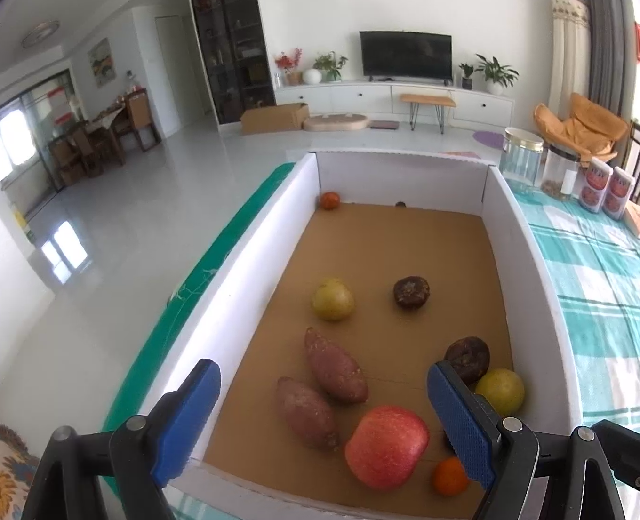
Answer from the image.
What's the depth to the apple near <387, 448>? Reply in plain English. It's about 0.16 metres away.
Along the optical axis, what's the offset from pixel <185, 311> to pixel <462, 107>? Reply in plain English. About 1.85 metres further away.
depth of pixel <296, 135> relative to pixel <252, 170>, how much more
Reply in plain English. About 0.41 metres further away.
How far off is pixel <111, 336> from whoever took this picture? Reply in plain English. I'd estimate 1.15 metres.
